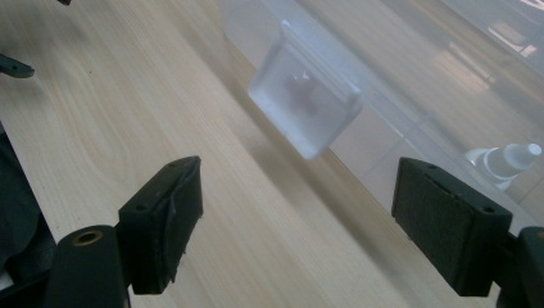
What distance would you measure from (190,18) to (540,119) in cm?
34.4

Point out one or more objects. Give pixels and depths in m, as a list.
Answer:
- small white bottle [507,161]: 0.153 m
- latch [307,105]: 0.176 m

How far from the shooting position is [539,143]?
23.8 centimetres

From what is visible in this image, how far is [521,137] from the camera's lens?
0.240 m

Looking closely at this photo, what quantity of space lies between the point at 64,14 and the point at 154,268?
1.099 ft

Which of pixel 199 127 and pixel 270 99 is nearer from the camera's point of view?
pixel 270 99

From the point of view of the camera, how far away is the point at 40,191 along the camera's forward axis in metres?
0.220

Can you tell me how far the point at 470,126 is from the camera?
0.801 feet

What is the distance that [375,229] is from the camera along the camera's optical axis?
0.695 feet

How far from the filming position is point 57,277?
52mm

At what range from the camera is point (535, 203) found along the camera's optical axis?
0.720ft

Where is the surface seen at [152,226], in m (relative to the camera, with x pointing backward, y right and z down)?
(-0.066, -0.028, 0.017)

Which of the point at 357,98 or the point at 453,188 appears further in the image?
the point at 357,98

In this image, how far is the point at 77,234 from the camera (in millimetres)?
65

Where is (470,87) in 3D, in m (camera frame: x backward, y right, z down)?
(-0.259, 0.186, -0.062)

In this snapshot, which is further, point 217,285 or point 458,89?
point 458,89

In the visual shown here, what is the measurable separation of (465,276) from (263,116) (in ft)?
0.643

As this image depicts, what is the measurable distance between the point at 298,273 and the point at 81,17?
0.326 m
